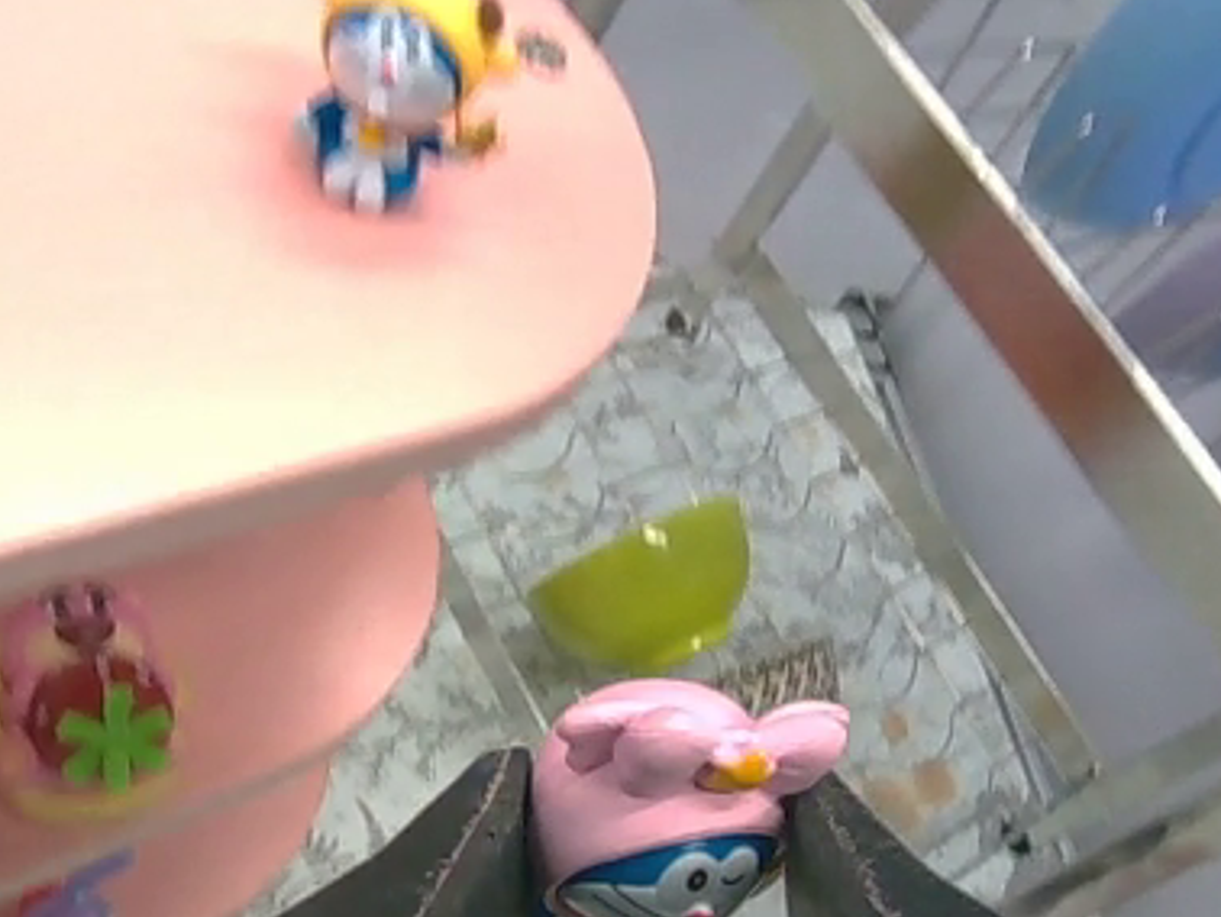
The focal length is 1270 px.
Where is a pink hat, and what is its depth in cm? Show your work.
Location: (654, 763)
Edge pixels: (532, 797), (847, 724)
Apparent span = sqrt((847 - 532)^2 + (797 - 724)^2) = 323 px
Actual span: about 3.4 cm
Depth = focal length * actual span / apparent span = 1270 * 3.4 / 323 = 13.4 cm
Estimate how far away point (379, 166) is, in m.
0.24
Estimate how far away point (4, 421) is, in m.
0.19
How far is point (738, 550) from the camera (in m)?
0.58
